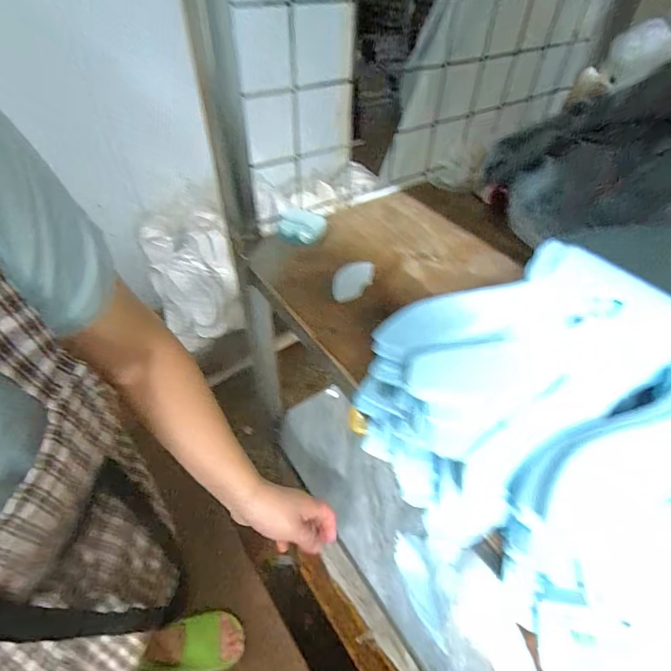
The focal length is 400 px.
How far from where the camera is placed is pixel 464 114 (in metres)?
0.529

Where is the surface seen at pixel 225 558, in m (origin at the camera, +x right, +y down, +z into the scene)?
(-0.305, 0.616, 1.143)

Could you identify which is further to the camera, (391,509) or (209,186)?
(209,186)

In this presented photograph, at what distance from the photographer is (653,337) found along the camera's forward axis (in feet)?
0.738

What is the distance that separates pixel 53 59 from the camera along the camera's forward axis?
1.283m

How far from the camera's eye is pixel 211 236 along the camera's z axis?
1.567 m

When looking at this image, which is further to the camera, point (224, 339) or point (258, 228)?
point (224, 339)

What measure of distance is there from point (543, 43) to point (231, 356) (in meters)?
1.408

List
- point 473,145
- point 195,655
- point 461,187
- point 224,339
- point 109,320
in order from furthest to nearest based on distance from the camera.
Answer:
point 224,339 → point 195,655 → point 473,145 → point 461,187 → point 109,320

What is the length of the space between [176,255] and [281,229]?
128.1 centimetres

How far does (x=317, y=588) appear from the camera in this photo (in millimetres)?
1174

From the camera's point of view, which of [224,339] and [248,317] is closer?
[248,317]

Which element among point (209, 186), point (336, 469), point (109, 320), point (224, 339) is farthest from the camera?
point (224, 339)

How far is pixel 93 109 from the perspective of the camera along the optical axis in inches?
53.76

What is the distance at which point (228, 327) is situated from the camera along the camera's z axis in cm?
166.3

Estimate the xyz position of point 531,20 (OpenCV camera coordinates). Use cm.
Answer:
(25.3, -40.7, 49.0)

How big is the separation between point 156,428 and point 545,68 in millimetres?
717

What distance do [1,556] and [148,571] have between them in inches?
15.35

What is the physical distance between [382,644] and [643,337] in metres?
0.933

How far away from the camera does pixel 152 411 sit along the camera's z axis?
0.393m

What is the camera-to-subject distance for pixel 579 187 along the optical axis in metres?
0.410

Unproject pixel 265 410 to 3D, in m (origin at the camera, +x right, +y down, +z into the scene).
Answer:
(-0.123, 0.130, 0.715)

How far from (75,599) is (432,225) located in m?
0.567
